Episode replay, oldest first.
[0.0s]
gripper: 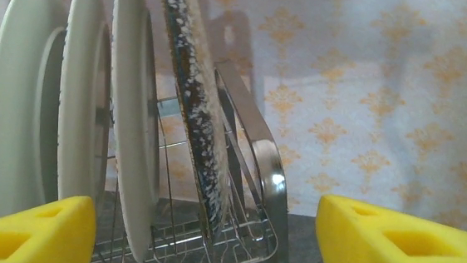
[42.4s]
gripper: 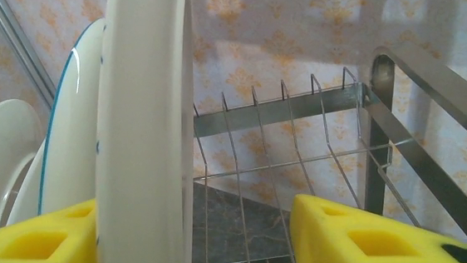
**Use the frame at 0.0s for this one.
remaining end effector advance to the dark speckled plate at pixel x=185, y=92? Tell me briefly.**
Estimated 6.9 cm.

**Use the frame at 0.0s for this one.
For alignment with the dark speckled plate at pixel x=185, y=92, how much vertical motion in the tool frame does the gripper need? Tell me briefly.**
Around 0.3 cm up, I think.

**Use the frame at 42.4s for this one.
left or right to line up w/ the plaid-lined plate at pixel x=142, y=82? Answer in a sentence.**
I'd say left.

